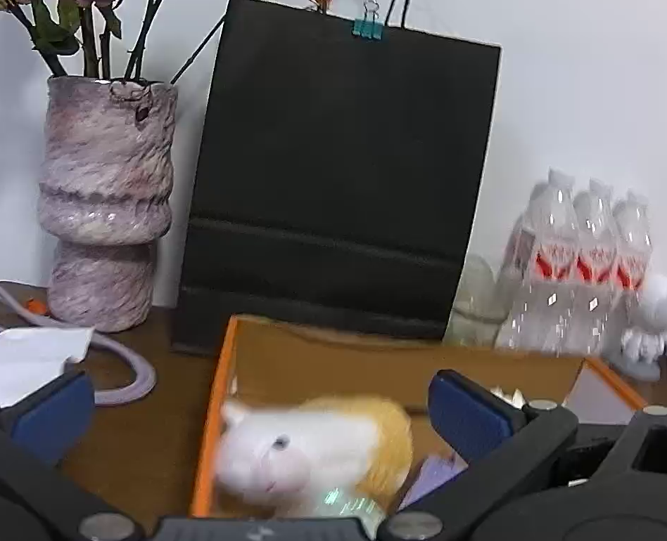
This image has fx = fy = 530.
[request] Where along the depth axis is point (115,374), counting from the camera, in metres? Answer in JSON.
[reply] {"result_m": 0.409}
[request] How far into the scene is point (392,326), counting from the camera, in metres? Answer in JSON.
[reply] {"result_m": 0.493}
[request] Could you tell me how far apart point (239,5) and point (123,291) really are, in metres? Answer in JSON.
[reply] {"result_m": 0.285}
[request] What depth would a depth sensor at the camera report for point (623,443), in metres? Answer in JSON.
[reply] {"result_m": 0.079}
